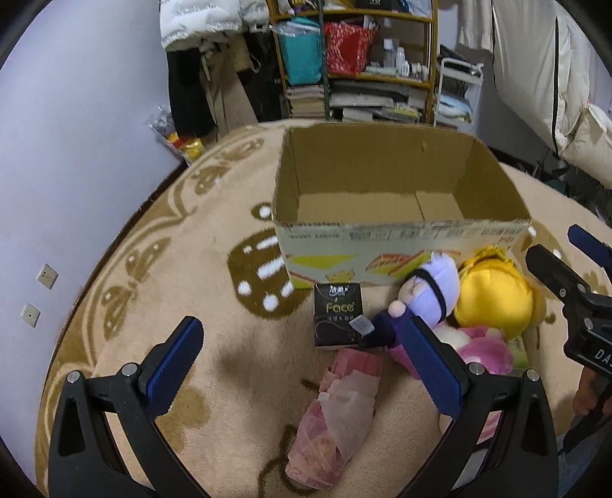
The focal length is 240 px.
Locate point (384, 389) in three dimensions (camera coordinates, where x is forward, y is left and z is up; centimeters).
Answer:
(18.2, -7.6, -12.9)

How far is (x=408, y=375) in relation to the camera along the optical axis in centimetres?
18.6

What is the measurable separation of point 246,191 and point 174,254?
0.466 feet

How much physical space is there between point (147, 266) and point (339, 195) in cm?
30.1

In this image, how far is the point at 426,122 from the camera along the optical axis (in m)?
0.860

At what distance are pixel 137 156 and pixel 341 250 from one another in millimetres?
1166

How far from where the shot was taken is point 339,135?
0.795 feet

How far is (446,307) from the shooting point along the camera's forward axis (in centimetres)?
16.1

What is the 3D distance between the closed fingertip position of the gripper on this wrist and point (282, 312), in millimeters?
115

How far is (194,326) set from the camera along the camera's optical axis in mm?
95

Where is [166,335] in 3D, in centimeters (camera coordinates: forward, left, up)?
(22.8, 15.8, -9.9)

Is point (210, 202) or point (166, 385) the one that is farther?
point (210, 202)

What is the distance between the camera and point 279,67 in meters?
0.830

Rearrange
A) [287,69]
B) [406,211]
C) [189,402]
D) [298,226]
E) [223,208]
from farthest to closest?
[287,69] → [223,208] → [406,211] → [189,402] → [298,226]

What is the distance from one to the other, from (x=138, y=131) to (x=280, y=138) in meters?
0.879

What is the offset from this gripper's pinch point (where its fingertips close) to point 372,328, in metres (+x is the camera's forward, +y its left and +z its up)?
(0.036, -0.054, -0.025)

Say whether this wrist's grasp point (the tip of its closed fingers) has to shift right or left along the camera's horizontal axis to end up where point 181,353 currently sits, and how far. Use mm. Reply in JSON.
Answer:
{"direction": "left", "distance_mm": 49}

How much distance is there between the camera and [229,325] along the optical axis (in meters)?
0.233

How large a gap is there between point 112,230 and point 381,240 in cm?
119.5

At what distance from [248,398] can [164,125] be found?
1.141m

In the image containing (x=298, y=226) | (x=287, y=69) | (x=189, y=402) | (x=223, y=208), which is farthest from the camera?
(x=287, y=69)

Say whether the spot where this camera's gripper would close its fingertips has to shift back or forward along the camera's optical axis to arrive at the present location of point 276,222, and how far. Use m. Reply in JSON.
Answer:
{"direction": "forward", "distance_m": 0.030}

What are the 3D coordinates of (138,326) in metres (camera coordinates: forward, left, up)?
(0.235, 0.208, -0.096)

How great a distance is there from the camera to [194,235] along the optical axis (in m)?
0.308

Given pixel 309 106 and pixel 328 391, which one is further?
pixel 309 106

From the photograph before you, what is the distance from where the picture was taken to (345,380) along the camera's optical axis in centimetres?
16.6

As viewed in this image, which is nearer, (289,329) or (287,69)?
(289,329)
